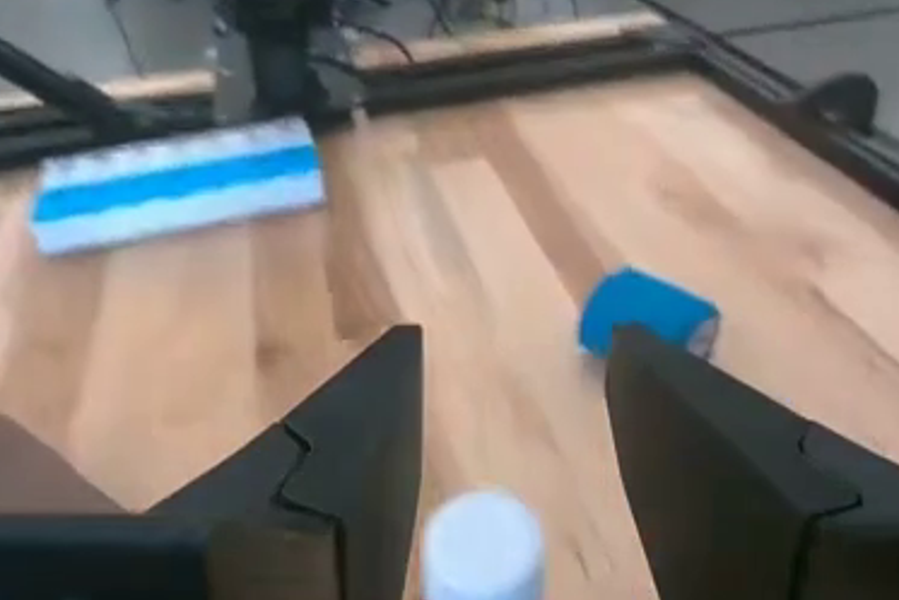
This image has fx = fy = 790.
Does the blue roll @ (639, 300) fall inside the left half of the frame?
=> no
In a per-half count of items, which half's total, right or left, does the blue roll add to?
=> right
